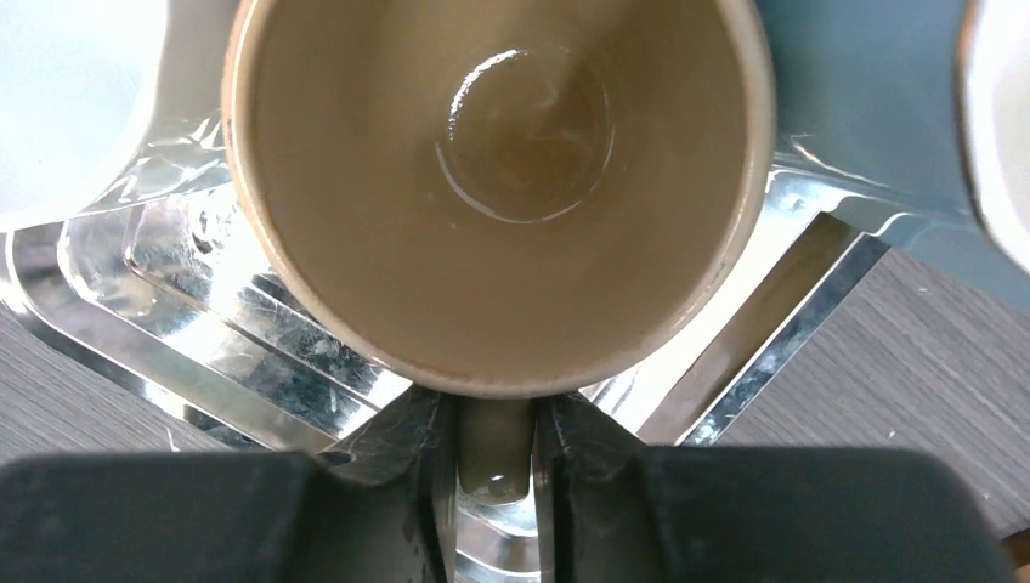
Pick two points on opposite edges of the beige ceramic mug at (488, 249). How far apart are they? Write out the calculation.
True size ~ 8.1 cm
Endpoints: (265, 249), (741, 249)
Size in pixels = 741 - 265 = 476 px
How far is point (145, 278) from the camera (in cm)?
19.7
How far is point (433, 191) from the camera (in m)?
0.146
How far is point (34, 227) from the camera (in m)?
0.193
